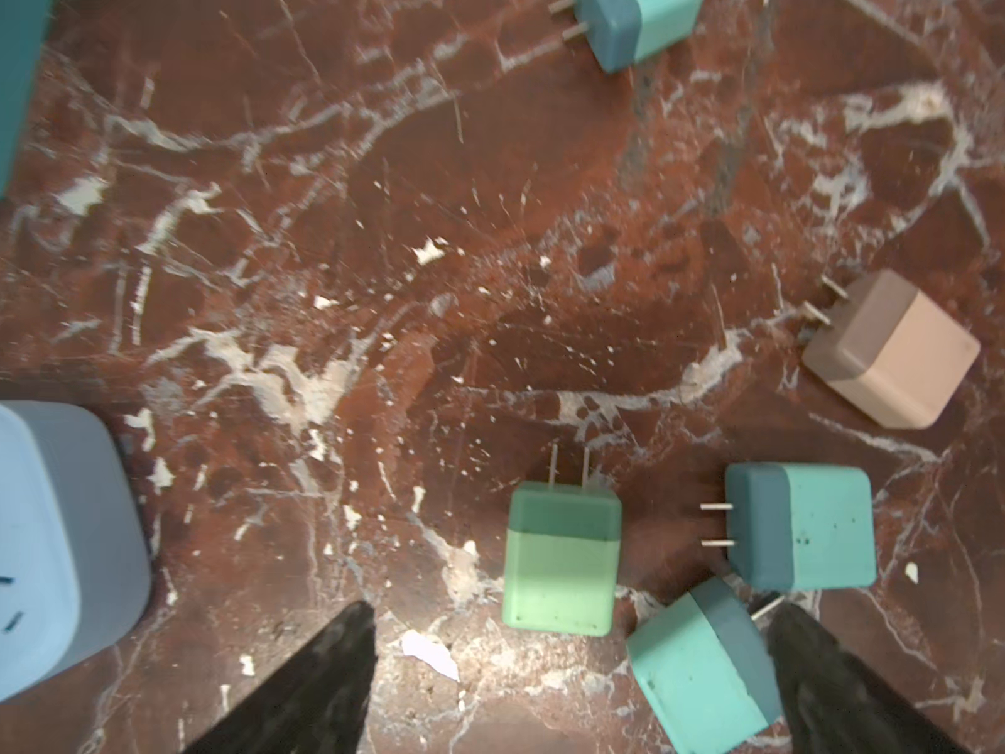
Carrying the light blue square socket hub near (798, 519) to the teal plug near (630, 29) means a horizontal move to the left in the frame.
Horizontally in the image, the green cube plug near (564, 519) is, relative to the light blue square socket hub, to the left.
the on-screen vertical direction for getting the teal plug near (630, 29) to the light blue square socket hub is down
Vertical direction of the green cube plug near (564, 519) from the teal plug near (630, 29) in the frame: down
